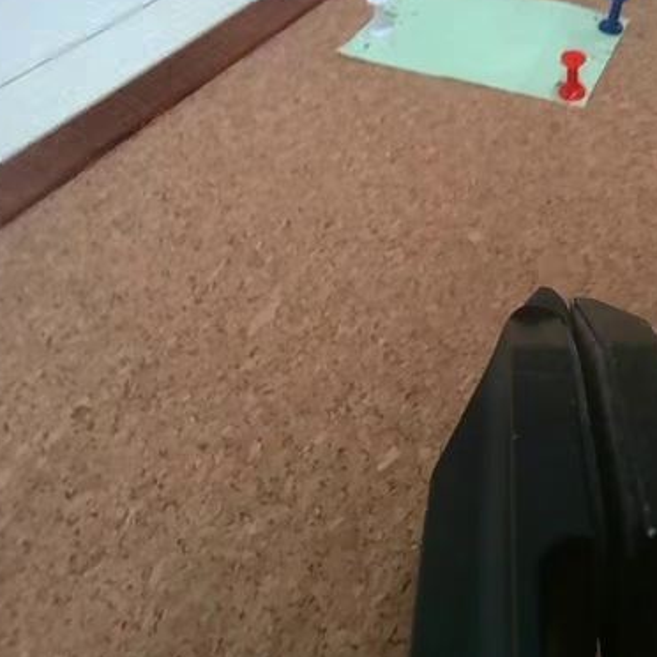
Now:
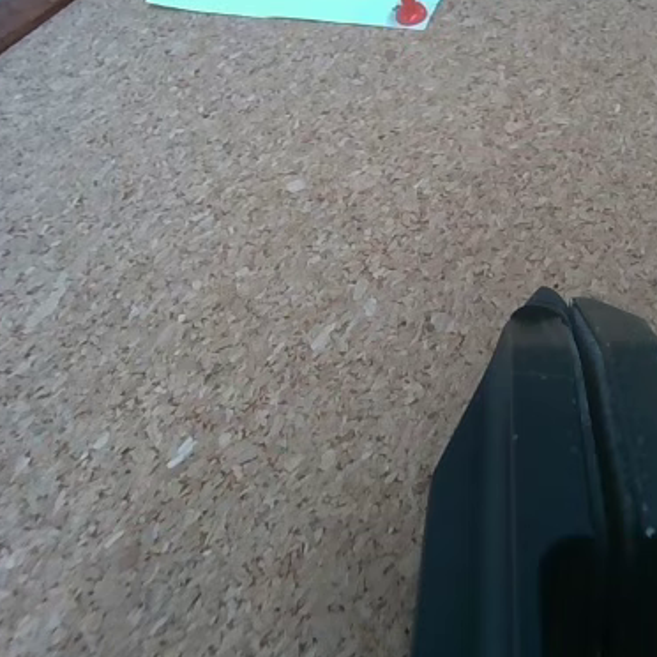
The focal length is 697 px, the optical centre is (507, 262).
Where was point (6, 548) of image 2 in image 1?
[245, 517]
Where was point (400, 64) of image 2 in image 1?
[563, 137]
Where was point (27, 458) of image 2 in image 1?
[257, 444]
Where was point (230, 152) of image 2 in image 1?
[416, 198]
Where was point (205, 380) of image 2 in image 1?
[405, 398]
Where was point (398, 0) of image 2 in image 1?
[562, 78]
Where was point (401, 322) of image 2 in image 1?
hidden
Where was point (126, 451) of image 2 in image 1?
[340, 450]
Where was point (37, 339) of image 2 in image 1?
[259, 342]
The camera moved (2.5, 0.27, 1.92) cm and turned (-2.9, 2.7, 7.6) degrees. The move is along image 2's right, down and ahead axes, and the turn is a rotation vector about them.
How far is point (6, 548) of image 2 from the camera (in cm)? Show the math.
In image 1: (245, 517)
Lens distortion: too large to triangulate
Estimated depth ~ 9.1 cm
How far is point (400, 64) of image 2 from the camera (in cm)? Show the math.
In image 1: (563, 137)
Lens distortion: small
With the camera's turn undone = (563, 137) rotated by (2.9, -2.7, -7.6) degrees = (511, 96)
Parallax in x = 511 - 400 = 111 px
Pixels from centre = 511 - 507 = 4 px
Depth = (focal length * move right - pixels from centre * move ahead) / parallax = (697 * 2.5 - 4 * 1.92) / 111 = (1742.5 - 7.68) / 111 = 1734.82 / 111 = 15.6 cm
